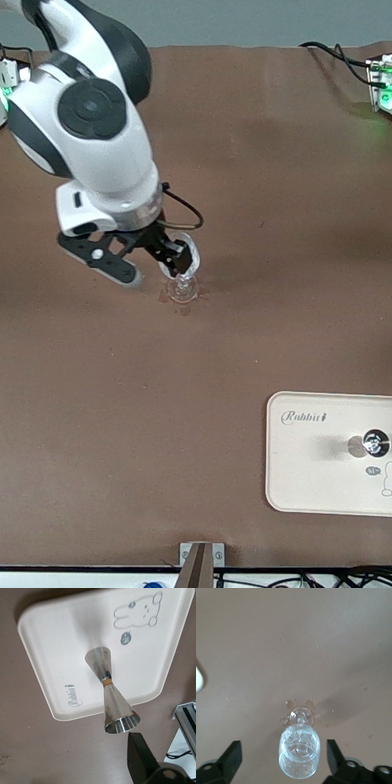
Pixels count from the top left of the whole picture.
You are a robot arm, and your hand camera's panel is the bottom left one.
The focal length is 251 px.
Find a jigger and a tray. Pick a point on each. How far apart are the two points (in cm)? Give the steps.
Jigger: pixel (109, 695), depth ~ 32.8 cm
Tray: pixel (54, 637), depth ~ 33.3 cm
Gap in the image plane ~ 10.5 cm
Depth gap = 33.3 - 32.8 = 0.5 cm
Distance = sqrt(gap in the image plane**2 + depth gap**2) = sqrt(10.5**2 + 0.5**2) = 10.5 cm
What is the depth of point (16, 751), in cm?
63.0
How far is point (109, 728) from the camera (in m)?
0.310
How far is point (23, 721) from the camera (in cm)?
50.9
